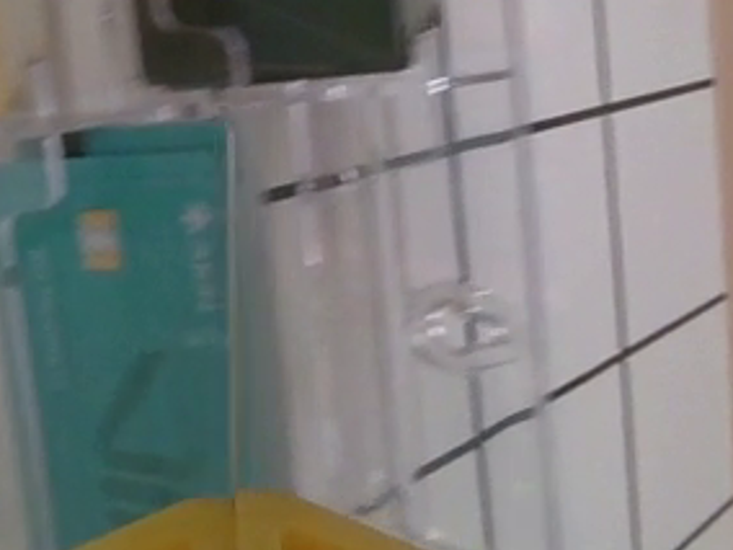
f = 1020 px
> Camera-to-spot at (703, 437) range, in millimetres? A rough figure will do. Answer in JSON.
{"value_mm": 497}
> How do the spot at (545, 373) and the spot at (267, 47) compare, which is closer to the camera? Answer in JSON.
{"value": "spot at (267, 47)"}
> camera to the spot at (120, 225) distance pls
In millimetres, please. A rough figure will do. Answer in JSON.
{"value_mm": 170}
